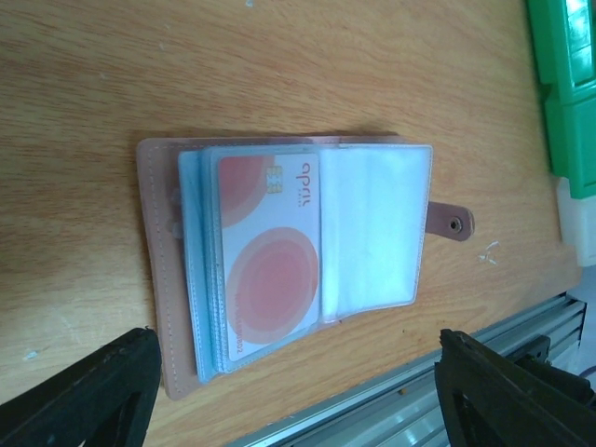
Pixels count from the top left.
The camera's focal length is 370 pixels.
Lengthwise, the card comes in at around 8.6cm.
